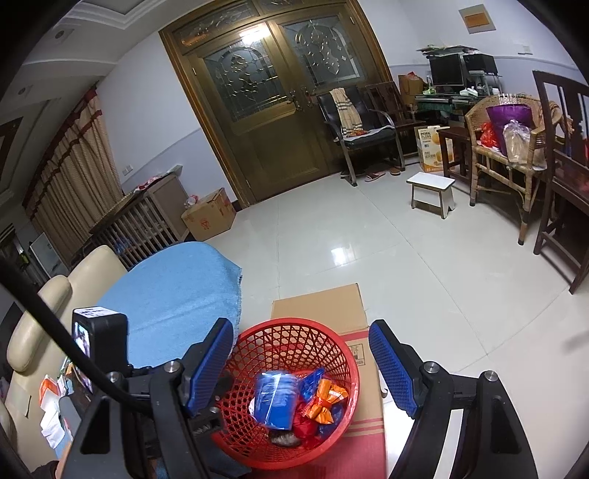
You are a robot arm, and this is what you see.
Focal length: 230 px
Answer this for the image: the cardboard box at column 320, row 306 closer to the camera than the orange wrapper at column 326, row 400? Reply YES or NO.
NO.
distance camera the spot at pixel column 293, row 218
The spot at pixel column 293, row 218 sits 1.98 metres from the camera.
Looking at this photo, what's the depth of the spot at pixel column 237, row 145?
By my estimate, the spot at pixel column 237, row 145 is 2.28 metres from the camera.
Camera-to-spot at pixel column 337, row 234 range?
From the viewpoint of this photo, the spot at pixel column 337, row 234 is 1.53 metres away.
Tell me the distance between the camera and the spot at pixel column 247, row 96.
From where the picture was taken, the spot at pixel column 247, row 96 is about 1.97 metres away.
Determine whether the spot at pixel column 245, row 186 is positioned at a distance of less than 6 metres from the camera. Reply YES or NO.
YES.
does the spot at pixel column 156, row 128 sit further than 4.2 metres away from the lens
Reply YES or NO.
NO.
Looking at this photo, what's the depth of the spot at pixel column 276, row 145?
The spot at pixel column 276, row 145 has a depth from the camera of 2.33 metres.
